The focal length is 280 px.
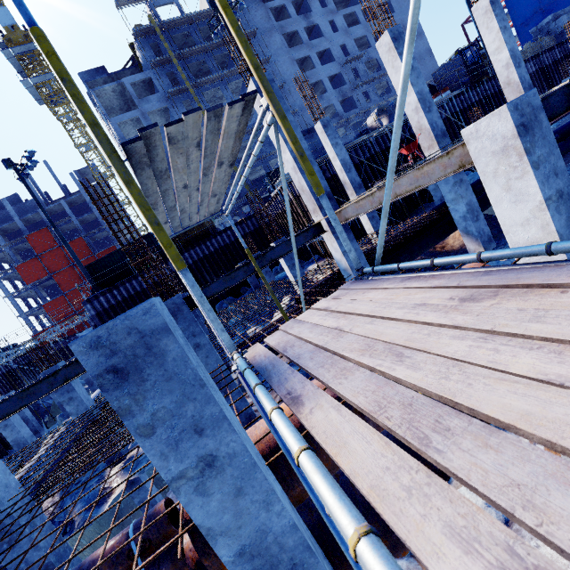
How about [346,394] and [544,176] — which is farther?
[544,176]

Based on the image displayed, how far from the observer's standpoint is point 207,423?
223 centimetres

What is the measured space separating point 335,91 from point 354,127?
23.4 feet

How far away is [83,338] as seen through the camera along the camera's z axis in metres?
1.99

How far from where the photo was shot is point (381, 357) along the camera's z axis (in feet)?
4.43

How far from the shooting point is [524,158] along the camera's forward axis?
3471 millimetres

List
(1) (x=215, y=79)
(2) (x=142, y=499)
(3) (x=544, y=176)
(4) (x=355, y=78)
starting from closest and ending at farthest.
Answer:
(3) (x=544, y=176)
(2) (x=142, y=499)
(1) (x=215, y=79)
(4) (x=355, y=78)

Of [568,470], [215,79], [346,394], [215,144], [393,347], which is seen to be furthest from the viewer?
[215,79]

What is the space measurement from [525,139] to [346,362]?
12.7 feet

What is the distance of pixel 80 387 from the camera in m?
10.8

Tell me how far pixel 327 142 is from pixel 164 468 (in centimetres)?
1484

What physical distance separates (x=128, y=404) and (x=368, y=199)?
6193 mm

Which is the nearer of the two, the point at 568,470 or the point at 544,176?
the point at 568,470

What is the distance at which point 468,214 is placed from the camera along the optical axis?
984cm

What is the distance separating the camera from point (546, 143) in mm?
3551

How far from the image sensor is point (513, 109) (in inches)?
133

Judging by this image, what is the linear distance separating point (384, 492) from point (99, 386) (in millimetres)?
2013

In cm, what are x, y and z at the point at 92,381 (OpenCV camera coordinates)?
(-1585, 794, 2342)

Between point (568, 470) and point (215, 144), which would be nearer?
point (568, 470)

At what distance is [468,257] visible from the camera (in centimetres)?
177

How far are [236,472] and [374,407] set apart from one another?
177 centimetres

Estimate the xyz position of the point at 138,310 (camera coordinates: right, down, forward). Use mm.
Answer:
(-1078, 187, 2098)

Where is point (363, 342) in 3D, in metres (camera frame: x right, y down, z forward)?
(0.44, 0.32, 1.58)
